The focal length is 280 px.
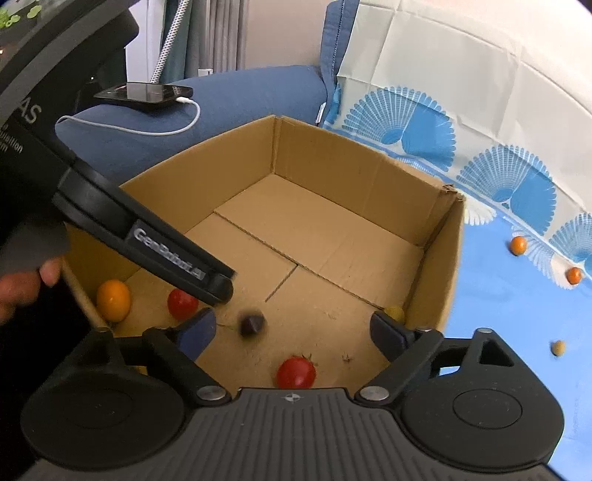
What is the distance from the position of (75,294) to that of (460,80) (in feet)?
2.314

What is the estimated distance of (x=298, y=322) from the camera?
0.263 m

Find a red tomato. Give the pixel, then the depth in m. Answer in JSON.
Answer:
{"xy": [296, 372], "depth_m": 0.199}

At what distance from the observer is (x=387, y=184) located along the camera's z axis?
0.335 metres

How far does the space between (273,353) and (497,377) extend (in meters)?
0.207

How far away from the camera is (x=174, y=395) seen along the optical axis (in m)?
0.054

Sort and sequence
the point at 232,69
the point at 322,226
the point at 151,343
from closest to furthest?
1. the point at 151,343
2. the point at 322,226
3. the point at 232,69

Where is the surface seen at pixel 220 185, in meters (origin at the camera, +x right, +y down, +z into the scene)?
(-0.093, -0.080, 0.341)

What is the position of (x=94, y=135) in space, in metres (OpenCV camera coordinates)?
(-0.225, -0.128, 0.236)

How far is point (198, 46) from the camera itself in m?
0.634

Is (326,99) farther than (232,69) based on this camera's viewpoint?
No

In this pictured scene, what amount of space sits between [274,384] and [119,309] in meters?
0.156

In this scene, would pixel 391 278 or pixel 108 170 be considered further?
pixel 391 278

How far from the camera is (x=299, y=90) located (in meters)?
0.511

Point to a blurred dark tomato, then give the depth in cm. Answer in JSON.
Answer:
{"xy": [252, 323], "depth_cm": 24.8}

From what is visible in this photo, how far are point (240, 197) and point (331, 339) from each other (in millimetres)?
230

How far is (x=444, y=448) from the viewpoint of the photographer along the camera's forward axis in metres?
0.036

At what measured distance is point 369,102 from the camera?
0.560 metres

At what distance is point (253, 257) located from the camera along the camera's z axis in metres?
0.313

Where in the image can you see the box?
(440, 259)
